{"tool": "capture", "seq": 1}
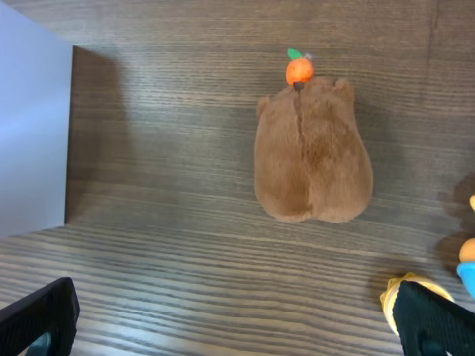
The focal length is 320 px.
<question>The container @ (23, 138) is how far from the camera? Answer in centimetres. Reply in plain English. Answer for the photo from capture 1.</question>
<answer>27.5 cm.</answer>
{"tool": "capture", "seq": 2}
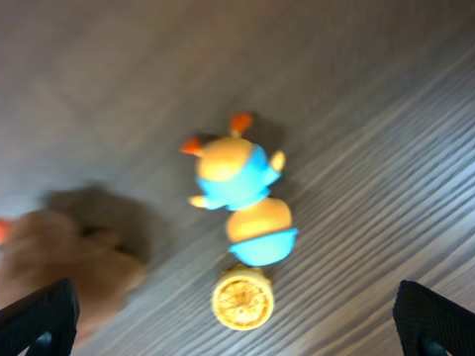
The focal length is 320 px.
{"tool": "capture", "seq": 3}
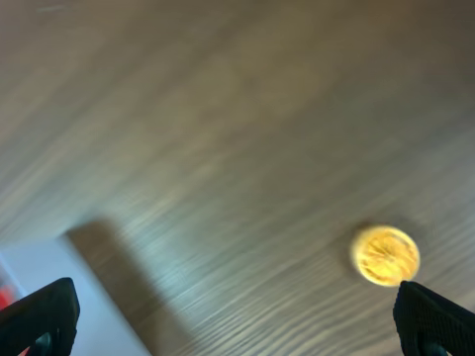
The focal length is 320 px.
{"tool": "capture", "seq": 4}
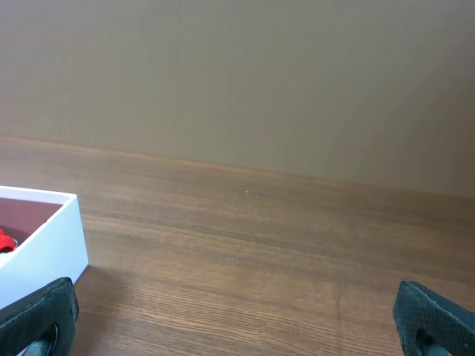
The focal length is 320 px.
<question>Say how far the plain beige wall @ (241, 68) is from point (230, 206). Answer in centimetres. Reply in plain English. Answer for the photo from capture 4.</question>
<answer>It comes to 24.1 cm.</answer>
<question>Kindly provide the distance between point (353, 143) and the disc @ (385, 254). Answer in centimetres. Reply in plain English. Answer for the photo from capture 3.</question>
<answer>About 10.5 cm, straight-line.</answer>
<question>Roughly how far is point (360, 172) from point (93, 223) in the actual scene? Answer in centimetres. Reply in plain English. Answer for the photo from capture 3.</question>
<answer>Best guess: 29.7 cm.</answer>
